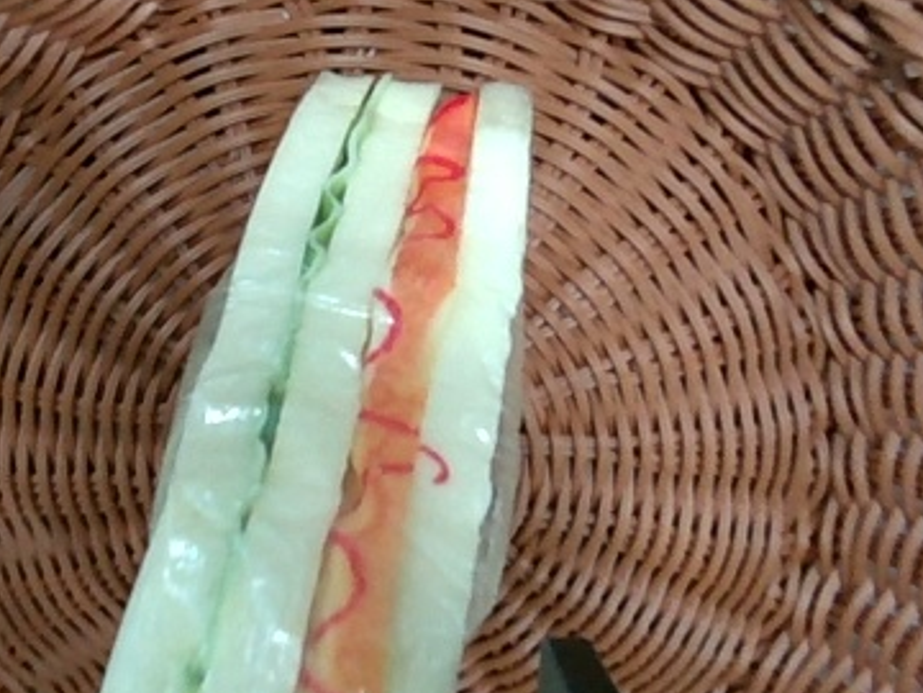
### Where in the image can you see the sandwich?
x=347, y=476

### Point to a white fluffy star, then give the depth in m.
Can't see any white fluffy star

